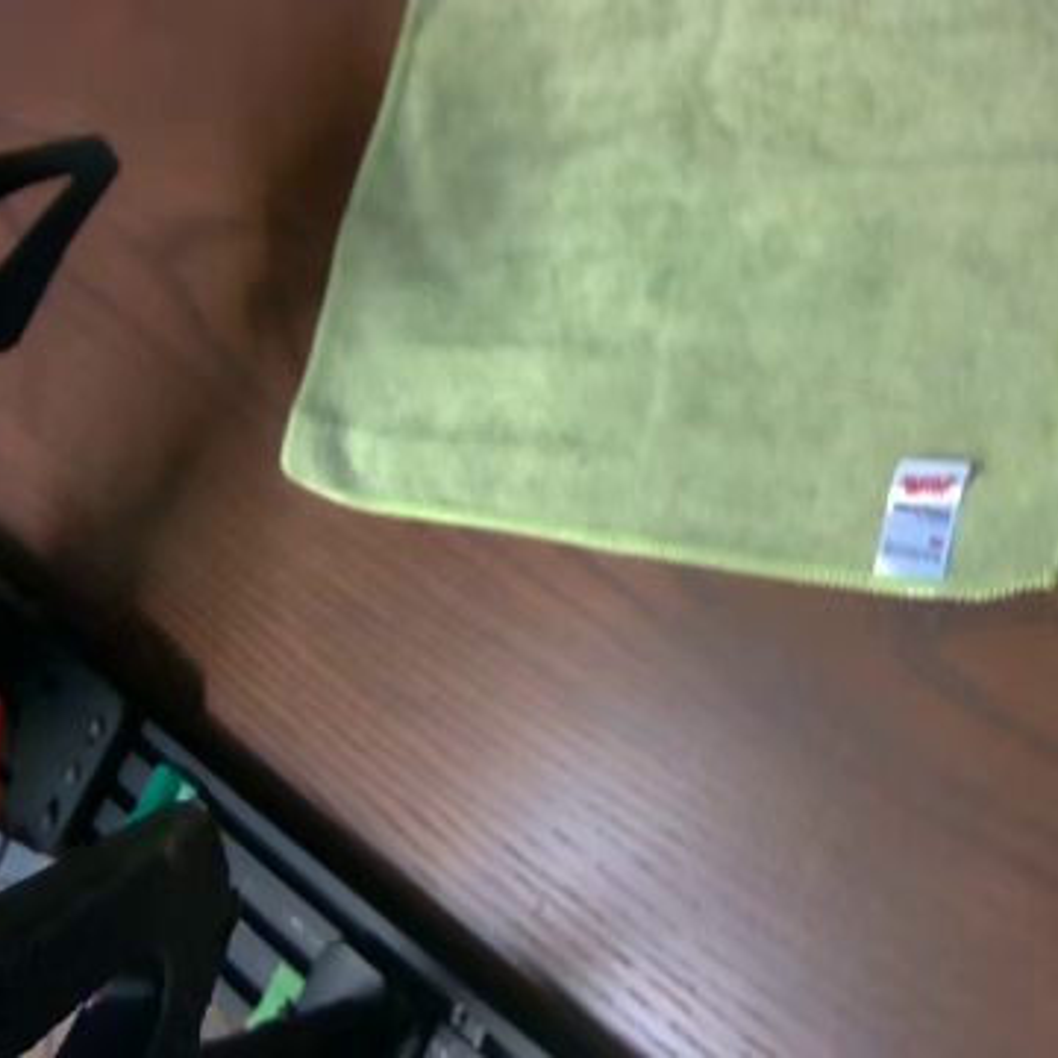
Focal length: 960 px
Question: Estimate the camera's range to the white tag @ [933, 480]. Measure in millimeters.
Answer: That's 297 mm.

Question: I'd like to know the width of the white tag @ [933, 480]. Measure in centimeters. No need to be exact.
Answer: Around 2 cm, I'd say.

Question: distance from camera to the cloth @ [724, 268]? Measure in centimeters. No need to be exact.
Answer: The cloth @ [724, 268] sits about 34 cm away.

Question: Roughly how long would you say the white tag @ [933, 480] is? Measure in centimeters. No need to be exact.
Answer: Around 4 cm long.

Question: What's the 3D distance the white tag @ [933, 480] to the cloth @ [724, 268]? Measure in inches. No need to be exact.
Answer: Around 4 in.

